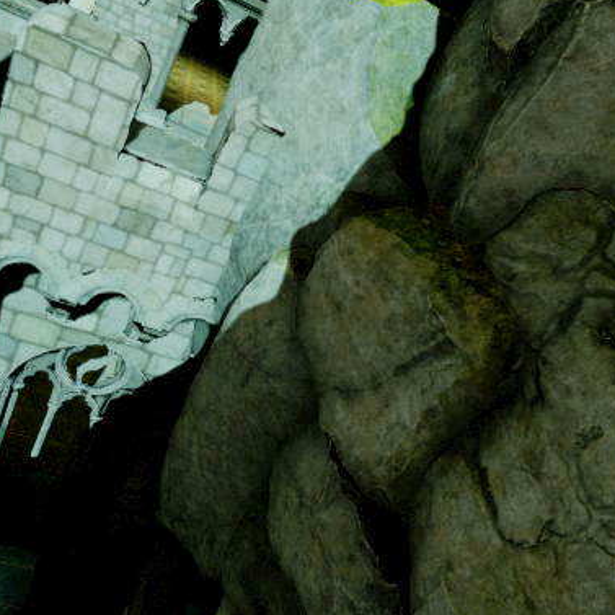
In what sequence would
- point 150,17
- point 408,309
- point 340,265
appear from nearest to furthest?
point 408,309, point 340,265, point 150,17

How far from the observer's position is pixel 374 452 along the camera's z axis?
190 inches

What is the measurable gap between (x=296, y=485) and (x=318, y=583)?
0.85m

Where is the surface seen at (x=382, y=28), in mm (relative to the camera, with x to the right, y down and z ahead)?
(763, -2851, 5086)

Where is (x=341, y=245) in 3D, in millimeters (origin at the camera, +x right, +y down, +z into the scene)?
(308, -615, 5030)

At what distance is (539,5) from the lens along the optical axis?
168 inches

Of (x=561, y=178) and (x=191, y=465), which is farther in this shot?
(x=191, y=465)

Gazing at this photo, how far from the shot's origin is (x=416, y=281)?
469cm

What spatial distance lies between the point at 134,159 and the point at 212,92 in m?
12.0

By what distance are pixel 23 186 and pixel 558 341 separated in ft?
18.5

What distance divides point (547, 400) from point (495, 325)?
2.23ft

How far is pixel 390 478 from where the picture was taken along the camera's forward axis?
4652mm

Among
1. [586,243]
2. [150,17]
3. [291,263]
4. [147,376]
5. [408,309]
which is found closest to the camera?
[586,243]

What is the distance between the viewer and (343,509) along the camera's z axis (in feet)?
15.7

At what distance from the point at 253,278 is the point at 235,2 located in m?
7.61

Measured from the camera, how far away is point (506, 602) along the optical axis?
11.7 ft

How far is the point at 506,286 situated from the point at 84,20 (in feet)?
16.4

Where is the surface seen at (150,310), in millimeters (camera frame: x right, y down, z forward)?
(-2189, 27, 7113)

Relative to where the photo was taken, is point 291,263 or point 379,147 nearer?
point 379,147

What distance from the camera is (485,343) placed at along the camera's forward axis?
14.6 feet

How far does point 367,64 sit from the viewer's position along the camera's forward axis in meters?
5.15

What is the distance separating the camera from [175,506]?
8.08m

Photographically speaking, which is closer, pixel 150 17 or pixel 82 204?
pixel 82 204
